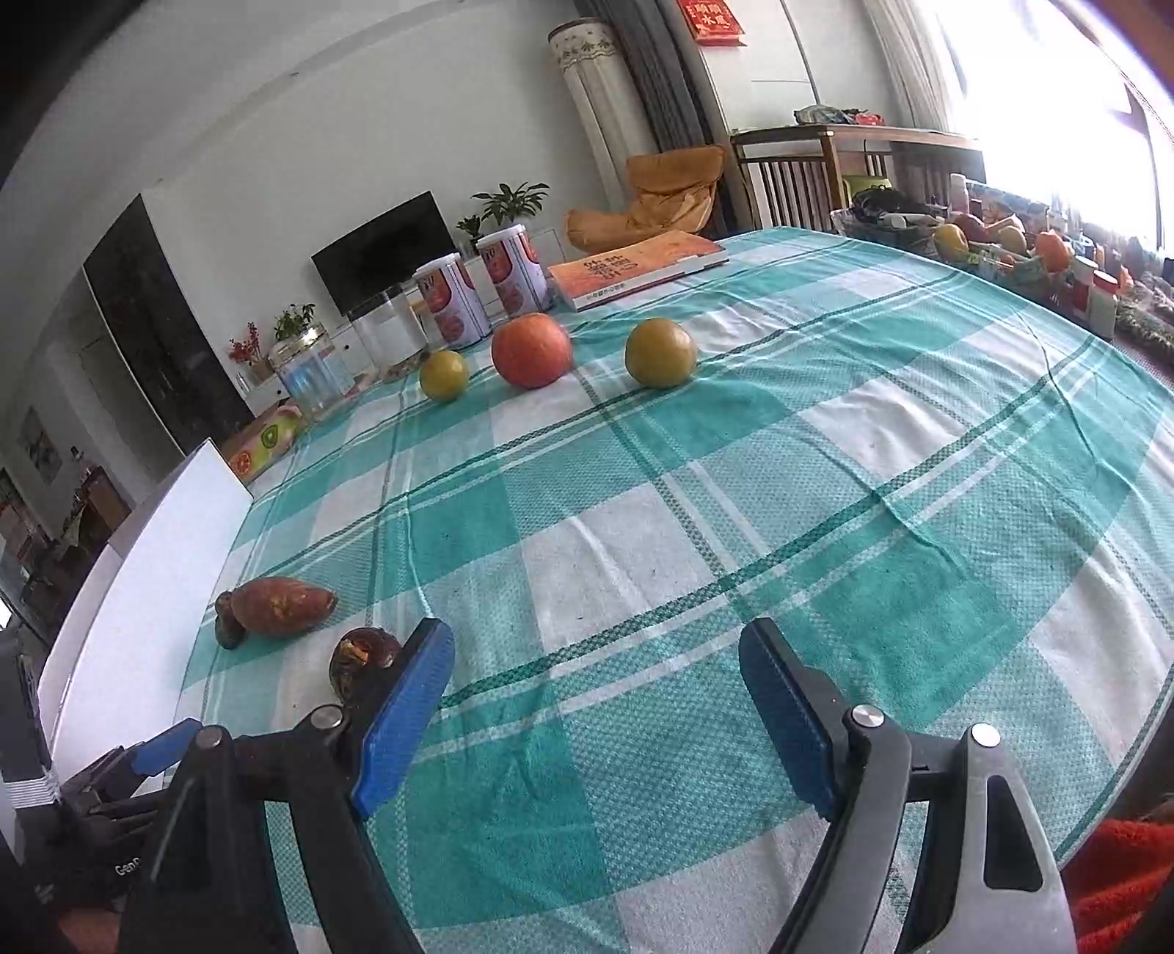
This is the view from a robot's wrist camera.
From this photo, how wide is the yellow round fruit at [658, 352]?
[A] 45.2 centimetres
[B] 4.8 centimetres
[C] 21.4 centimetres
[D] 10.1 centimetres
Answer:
B
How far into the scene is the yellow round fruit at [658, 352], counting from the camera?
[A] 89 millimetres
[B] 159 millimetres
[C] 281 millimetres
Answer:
C
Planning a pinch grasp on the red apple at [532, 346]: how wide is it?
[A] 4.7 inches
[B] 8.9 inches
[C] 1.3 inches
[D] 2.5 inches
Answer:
D
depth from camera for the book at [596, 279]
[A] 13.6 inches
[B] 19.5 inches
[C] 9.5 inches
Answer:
B
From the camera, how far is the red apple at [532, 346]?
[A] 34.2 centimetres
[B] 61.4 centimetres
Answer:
A
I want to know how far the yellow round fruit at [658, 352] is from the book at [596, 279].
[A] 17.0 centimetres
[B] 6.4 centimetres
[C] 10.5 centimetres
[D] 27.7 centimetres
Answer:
D
